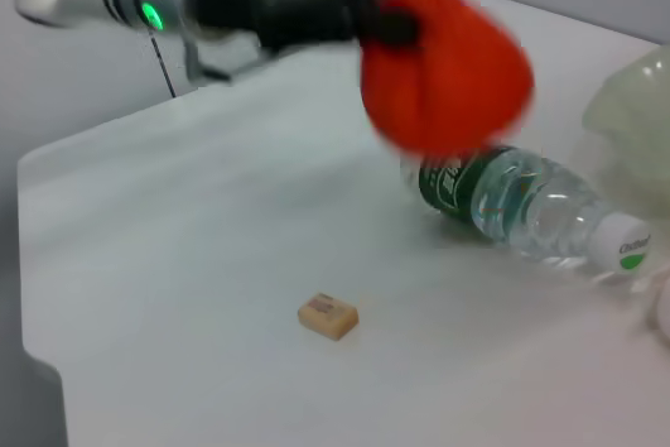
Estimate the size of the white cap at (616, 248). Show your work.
Actual size ≈ 3.1 cm
Edge pixels: (608, 269), (629, 216)
Size in pixels = √((629 − 608)² + (269 − 216)²) = 57 px
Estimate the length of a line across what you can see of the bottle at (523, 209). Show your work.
Actual size ≈ 5.7 cm
Edge pixels: (508, 244), (546, 159)
Size in pixels = √((546 − 508)² + (244 − 159)²) = 93 px
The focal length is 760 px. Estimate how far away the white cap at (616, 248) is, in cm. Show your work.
Distance from the camera = focal length × actual size / size in pixels = 760 × 3.1 / 57 = 41.3 cm
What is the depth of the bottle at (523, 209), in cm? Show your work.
Distance from the camera = focal length × actual size / size in pixels = 760 × 5.7 / 93 = 46.6 cm
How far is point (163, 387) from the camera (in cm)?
46.9
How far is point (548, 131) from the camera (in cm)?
62.0
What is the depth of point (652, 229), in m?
0.481
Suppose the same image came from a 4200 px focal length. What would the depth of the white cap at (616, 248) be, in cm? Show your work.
Distance from the camera = focal length × actual size / size in pixels = 4200 × 3.1 / 57 = 228.4 cm
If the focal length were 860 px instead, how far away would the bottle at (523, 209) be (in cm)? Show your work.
Distance from the camera = focal length × actual size / size in pixels = 860 × 5.7 / 93 = 52.7 cm
